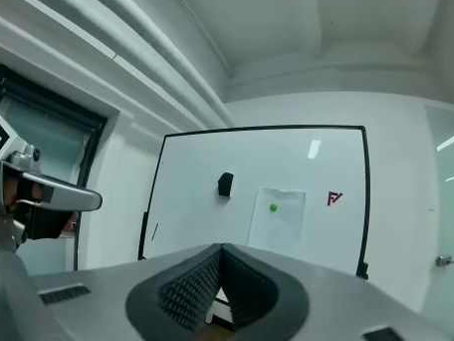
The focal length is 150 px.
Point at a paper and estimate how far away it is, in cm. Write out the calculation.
Pixel: (277, 215)
Edge pixels: (253, 214), (302, 224)
Size in pixels = sqrt((302 - 253)**2 + (224 - 214)**2) = 50 px
True size ~ 21.2 cm
Depth = focal length * true size / size in pixels = 150 * 21.2 / 50 = 63.6 cm
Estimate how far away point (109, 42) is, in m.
0.560
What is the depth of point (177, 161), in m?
0.935
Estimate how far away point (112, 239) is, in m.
0.858
